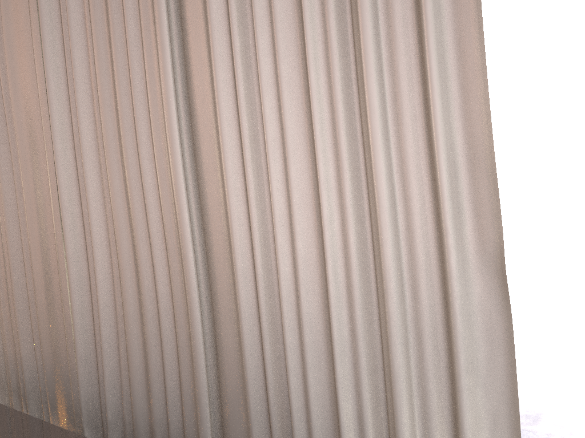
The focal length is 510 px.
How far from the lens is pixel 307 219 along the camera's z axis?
0.96 meters

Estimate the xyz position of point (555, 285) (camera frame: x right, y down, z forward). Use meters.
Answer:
(1.70, 0.59, 3.27)

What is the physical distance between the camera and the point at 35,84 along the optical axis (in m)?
1.48

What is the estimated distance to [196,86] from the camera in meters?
1.11

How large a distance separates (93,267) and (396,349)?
909 millimetres

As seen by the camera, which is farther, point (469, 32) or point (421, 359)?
point (421, 359)

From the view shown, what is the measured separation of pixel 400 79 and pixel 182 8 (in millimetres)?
558

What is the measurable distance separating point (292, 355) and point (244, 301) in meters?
0.16

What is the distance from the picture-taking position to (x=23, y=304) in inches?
63.6

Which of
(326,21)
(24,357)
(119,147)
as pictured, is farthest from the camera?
(24,357)

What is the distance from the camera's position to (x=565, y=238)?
499cm

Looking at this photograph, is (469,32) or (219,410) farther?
(219,410)

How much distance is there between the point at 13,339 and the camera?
1676mm

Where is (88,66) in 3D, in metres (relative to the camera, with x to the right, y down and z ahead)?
(-0.54, -0.34, 1.35)

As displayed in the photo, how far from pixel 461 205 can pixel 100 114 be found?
0.93 m

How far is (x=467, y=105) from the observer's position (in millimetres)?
765

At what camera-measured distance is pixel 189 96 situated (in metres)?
1.13

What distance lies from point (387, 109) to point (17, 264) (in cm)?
134

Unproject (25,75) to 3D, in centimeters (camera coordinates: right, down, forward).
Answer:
(-79, -35, 150)

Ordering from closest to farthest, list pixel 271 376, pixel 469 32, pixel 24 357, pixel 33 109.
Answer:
pixel 469 32 → pixel 271 376 → pixel 33 109 → pixel 24 357

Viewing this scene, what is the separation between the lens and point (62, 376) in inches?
59.8

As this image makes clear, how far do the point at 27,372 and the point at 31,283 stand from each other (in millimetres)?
297

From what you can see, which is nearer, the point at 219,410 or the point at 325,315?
the point at 325,315
